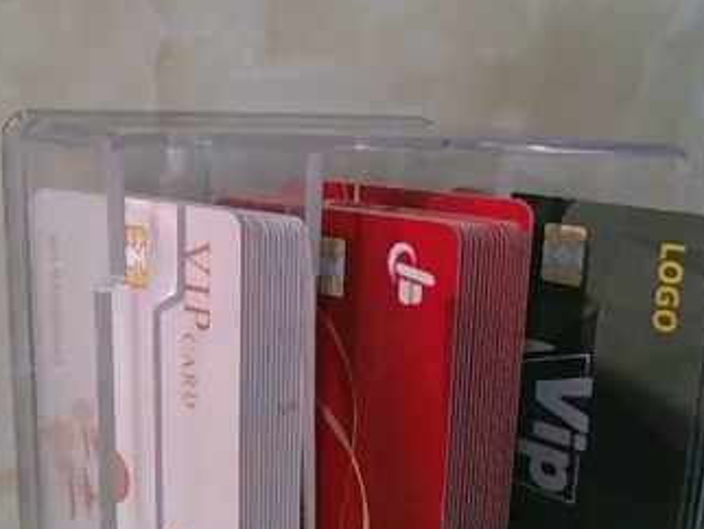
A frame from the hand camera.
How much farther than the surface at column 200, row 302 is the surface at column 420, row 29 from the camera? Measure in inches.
about 2.1 inches
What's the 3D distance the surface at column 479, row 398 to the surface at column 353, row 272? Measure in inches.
about 1.2 inches
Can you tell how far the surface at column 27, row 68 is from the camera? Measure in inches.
about 6.8 inches
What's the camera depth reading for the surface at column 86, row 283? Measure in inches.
about 6.6 inches
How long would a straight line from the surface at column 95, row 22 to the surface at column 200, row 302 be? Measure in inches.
about 2.7 inches
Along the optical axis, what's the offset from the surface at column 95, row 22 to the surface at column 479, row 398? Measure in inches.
about -1.0 inches
